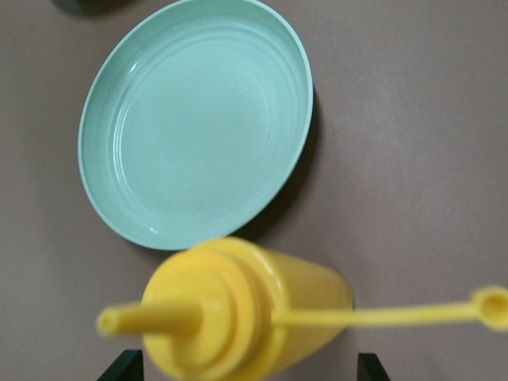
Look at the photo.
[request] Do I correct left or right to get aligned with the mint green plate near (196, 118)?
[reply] left
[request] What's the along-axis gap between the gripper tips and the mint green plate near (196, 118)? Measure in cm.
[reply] 14.3
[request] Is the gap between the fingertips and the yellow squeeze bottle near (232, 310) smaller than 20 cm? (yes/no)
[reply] yes
